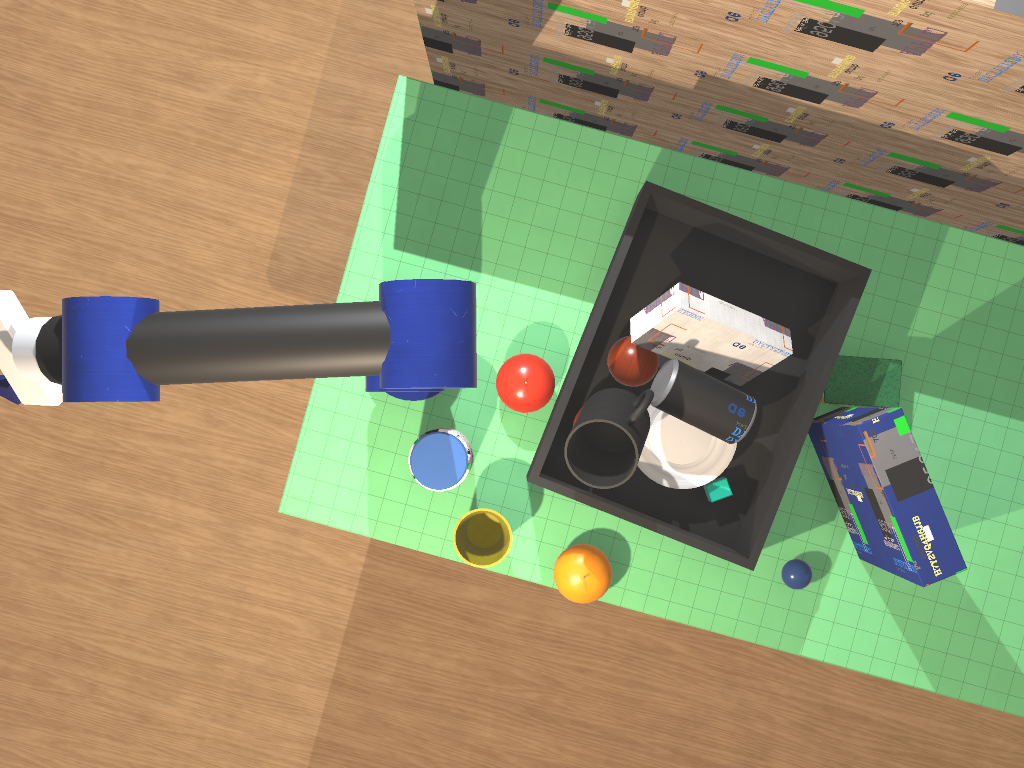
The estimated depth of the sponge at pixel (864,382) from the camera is 1.70 meters.
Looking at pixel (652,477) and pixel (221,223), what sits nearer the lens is pixel (652,477).
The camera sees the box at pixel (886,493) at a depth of 1.47 meters.
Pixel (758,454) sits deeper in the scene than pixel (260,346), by 0.45 meters.
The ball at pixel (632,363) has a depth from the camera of 1.67 meters.
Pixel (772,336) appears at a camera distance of 1.64 meters.
